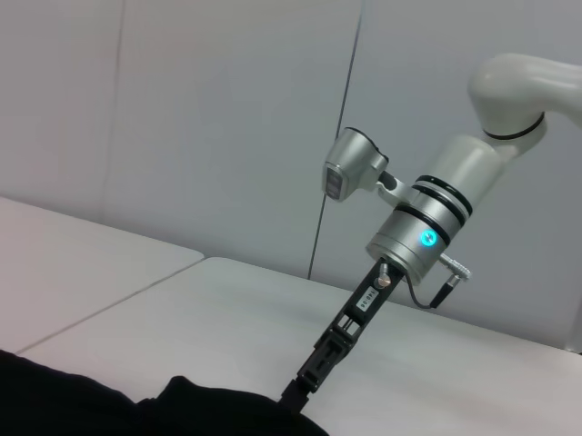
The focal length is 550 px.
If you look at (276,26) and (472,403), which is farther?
(276,26)

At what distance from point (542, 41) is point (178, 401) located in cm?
65.6

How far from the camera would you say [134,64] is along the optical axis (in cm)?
87.9

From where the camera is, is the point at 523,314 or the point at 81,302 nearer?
the point at 81,302

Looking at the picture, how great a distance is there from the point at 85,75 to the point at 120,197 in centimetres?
20.2

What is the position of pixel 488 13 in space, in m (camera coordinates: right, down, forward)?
(0.277, -0.283, 0.761)

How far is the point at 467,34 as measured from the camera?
2.534 feet

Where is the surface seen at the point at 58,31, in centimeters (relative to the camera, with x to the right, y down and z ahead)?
(-36.0, -30.3, 89.2)

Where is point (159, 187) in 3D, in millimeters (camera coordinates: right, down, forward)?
(-206, -54, 911)

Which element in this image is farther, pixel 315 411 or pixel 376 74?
pixel 376 74

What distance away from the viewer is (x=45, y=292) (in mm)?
632

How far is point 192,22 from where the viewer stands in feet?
2.782

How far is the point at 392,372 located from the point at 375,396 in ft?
0.216

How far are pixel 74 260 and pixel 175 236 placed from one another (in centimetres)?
19.9

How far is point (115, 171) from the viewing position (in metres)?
0.920

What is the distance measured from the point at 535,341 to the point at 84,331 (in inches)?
24.95

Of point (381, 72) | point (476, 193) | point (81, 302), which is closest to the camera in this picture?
point (476, 193)

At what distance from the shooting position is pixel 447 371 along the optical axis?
0.633 metres

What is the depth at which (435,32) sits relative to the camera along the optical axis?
0.781m

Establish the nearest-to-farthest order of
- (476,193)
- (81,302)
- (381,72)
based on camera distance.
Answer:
(476,193)
(81,302)
(381,72)

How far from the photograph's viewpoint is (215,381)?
51.3 centimetres

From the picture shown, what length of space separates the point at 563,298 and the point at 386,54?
43.2cm

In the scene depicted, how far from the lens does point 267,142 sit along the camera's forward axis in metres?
0.860
